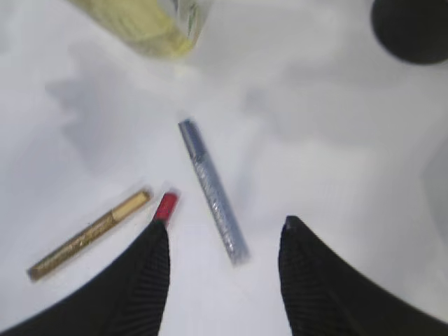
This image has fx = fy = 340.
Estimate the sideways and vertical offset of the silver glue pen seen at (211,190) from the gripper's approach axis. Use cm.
Left: 0.6cm, down: 7.1cm.
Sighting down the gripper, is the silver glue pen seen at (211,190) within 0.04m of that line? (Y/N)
N
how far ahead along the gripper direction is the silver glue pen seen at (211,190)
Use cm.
About 14.7cm.
